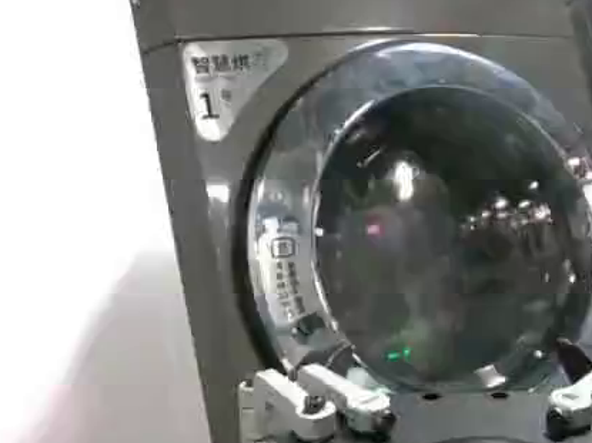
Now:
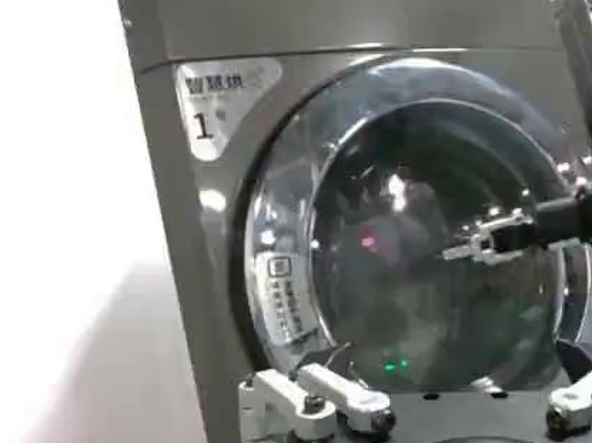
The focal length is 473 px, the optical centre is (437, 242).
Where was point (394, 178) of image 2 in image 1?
[401, 166]
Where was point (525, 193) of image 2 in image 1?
[533, 185]
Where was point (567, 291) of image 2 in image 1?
[572, 286]
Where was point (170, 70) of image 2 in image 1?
[177, 49]
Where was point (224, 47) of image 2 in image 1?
[231, 28]
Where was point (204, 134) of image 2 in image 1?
[209, 114]
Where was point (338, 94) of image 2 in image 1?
[343, 77]
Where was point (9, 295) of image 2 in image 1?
[16, 279]
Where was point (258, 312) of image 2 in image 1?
[261, 294]
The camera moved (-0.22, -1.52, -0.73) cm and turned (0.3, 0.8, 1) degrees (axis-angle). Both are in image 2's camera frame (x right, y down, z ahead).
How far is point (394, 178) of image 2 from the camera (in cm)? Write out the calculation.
Match in image 1: (401, 166)
Lens distortion: small
Without the rotation = (401, 166) rotated by (-0.3, -0.8, -1) degrees = (393, 169)
Shift in y = 169 − 178 = -9 px, too small to triangulate
Depth ≈ 68.3 cm
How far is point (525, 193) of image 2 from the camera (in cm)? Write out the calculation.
Match in image 1: (533, 185)
Lens distortion: small
Without the rotation = (533, 185) rotated by (-0.3, -0.8, -1) degrees = (525, 186)
Shift in y = 186 − 193 = -7 px, too small to triangulate
Depth ≈ 71.8 cm
